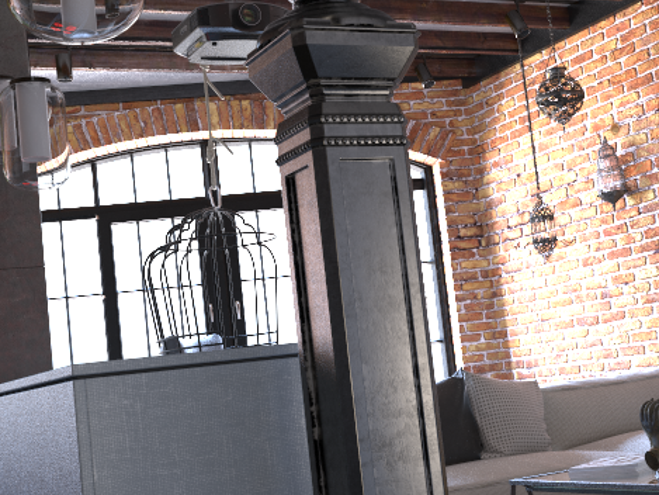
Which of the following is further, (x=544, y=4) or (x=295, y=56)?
(x=544, y=4)

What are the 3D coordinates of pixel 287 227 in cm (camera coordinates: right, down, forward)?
(-6, -3, 183)

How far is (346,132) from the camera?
5.74 ft

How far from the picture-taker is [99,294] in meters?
7.92

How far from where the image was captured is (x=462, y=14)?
21.8 ft

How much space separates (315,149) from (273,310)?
44.1 metres

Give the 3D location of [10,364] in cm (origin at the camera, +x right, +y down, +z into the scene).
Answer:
(-118, 44, 475)

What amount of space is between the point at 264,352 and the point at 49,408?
13.9 inches

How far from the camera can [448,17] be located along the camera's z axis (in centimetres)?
661

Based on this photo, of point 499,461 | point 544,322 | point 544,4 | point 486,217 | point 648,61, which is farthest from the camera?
point 486,217

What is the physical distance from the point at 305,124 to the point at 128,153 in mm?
6392

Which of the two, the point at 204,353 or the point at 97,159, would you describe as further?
the point at 97,159

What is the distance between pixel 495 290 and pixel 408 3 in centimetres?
218

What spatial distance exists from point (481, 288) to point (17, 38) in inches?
152

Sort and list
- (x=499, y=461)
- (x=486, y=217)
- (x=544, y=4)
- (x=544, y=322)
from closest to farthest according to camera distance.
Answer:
1. (x=499, y=461)
2. (x=544, y=4)
3. (x=544, y=322)
4. (x=486, y=217)

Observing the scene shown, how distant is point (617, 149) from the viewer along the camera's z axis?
22.0 feet

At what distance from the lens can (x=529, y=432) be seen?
16.8 ft

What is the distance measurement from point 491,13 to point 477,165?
1490mm

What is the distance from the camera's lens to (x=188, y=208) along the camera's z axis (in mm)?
8041

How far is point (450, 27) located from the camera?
7.15 metres

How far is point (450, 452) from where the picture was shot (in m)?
4.98

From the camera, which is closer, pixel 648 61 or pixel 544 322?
pixel 648 61

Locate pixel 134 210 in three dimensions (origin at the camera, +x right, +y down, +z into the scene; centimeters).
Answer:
(-123, -24, 801)
